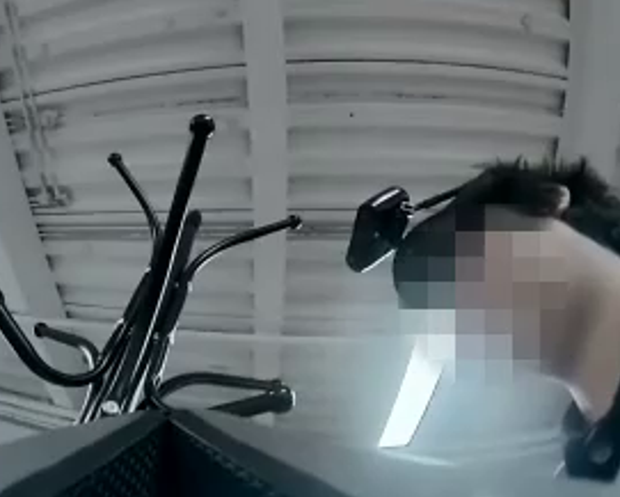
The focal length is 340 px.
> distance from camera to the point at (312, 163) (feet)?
About 6.0ft
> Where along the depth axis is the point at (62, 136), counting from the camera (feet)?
About 5.0ft
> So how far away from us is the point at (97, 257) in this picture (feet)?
About 6.4ft
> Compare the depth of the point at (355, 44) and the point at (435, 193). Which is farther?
The point at (435, 193)
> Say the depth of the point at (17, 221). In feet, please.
About 5.1ft
